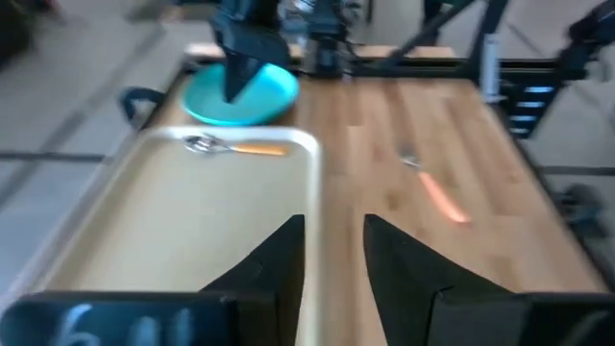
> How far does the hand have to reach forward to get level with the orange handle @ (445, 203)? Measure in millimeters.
about 356 mm
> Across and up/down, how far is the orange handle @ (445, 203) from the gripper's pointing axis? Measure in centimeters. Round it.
right by 21 cm, down by 16 cm
